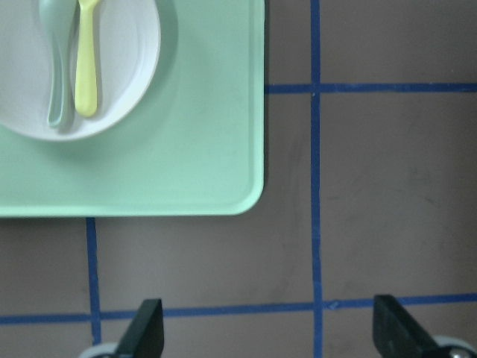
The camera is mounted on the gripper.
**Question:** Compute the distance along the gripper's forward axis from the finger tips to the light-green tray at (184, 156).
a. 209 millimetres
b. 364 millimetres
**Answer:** a

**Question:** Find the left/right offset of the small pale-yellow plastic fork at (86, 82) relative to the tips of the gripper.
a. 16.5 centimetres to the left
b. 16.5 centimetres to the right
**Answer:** a

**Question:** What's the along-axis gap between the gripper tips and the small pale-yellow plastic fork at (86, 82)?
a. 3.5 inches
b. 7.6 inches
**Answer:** b

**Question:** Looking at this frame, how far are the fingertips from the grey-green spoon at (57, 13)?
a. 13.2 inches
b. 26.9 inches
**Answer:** a

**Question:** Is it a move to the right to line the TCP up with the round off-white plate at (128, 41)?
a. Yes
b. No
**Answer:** b

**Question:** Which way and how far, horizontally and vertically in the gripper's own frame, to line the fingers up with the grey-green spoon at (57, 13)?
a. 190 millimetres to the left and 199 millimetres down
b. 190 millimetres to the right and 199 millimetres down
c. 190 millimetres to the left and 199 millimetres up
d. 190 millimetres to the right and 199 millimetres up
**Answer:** c

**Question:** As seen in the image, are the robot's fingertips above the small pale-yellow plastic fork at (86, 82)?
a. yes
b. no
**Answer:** b

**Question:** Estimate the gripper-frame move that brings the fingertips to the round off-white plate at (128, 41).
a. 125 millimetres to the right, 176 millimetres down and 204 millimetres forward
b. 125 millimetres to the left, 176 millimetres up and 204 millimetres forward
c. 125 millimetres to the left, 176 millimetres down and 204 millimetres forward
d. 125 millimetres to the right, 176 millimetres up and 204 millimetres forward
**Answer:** b

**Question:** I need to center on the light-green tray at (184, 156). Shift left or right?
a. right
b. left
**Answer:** b

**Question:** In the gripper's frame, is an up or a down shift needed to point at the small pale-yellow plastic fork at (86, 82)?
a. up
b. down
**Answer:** a

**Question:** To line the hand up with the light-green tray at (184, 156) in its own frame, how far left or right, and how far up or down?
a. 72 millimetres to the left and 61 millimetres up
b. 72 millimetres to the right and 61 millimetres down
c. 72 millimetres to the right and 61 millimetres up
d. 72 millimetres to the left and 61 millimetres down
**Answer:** a

